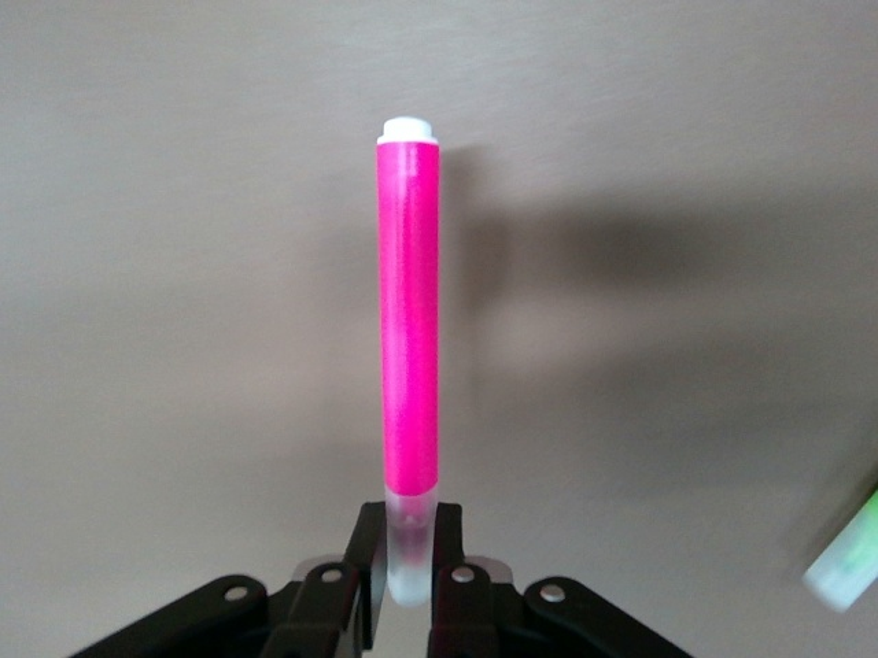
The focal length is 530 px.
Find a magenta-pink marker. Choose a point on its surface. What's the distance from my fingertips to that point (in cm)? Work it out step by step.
Where the fingertips would meet: at (409, 535), depth ≈ 16.4 cm
Magenta-pink marker: at (406, 150), depth ≈ 11.7 cm
Ahead = object depth − fingertip depth = 11.7 − 16.4 = -4.7 cm
Right of the fingertips ≈ 0.2 cm
Down from the fingertips ≈ -10.3 cm
Distance = √(ahead² + right² + down²) = √((-4.7)² + 0.2² + (-10.3)²) = 11.3 cm
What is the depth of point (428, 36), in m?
0.149
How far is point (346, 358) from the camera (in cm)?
19.2
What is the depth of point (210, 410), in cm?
21.0
